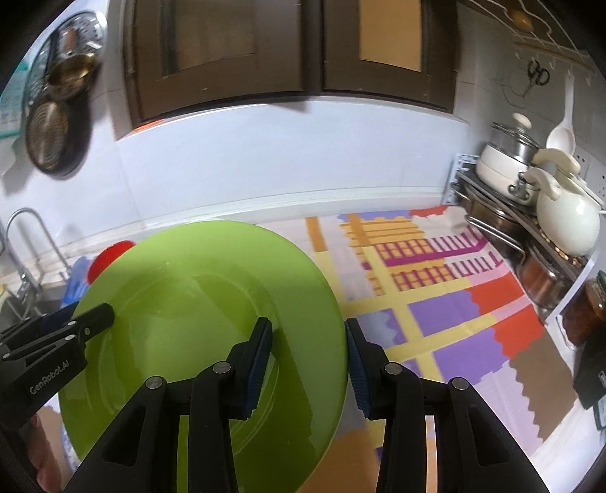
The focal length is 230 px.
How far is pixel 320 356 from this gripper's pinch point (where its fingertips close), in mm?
31

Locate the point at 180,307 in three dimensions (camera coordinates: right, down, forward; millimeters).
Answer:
(-94, 35, 155)

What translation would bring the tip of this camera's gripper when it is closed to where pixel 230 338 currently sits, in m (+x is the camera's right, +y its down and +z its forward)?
(-0.051, 0.014, 0.010)

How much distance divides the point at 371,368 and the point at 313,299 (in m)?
0.052

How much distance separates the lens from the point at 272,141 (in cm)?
36.2

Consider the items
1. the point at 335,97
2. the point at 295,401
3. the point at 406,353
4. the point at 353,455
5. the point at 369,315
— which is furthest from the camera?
the point at 335,97

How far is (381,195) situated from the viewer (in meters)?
0.464

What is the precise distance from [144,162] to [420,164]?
0.557 m

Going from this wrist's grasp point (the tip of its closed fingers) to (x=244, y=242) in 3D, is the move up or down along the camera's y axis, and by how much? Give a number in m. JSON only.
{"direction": "up", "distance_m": 0.050}

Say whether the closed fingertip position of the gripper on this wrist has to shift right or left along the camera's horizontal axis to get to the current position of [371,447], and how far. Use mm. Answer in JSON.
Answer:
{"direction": "right", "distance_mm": 65}

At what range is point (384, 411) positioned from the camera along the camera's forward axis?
6.3 centimetres

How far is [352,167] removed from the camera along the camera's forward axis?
1.386 ft

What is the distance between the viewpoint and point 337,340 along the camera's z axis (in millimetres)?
102

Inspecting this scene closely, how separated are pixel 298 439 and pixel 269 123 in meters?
0.405

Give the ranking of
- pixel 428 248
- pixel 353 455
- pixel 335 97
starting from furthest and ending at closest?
pixel 428 248, pixel 335 97, pixel 353 455

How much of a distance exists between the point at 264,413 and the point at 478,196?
1.650 ft

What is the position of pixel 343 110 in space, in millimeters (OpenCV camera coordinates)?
(64, -260, 342)

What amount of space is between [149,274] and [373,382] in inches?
7.28

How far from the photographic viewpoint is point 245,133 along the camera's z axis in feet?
1.122

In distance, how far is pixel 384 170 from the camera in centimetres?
43.7

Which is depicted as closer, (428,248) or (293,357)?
(293,357)

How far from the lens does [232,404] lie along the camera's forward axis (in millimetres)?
62

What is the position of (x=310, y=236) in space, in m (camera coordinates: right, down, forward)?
(0.006, -0.043, 0.423)

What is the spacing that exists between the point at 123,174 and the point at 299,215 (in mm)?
368

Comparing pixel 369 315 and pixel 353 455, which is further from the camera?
pixel 369 315

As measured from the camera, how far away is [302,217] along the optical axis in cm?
45.3

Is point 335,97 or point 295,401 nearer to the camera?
point 295,401
